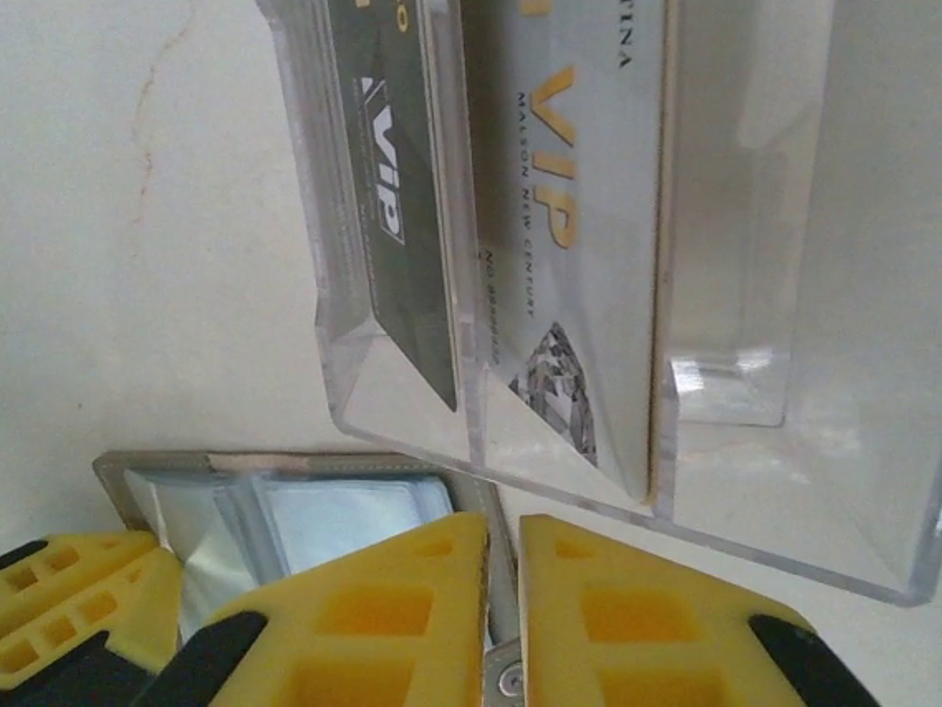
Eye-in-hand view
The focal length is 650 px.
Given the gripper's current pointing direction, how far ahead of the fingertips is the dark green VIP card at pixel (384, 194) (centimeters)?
5.4cm or so.

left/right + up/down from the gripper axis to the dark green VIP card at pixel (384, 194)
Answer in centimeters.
You'd move 2.3cm left and 3.5cm up.

